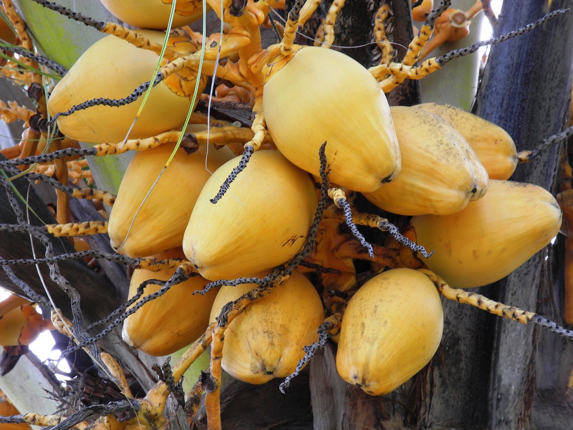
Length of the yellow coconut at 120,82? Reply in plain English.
Around 21.0 centimeters, longest side.
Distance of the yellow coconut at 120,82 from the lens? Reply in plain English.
It's about 112.3 centimeters away.
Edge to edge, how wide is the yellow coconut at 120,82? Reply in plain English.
Approximately 13.6 centimeters.
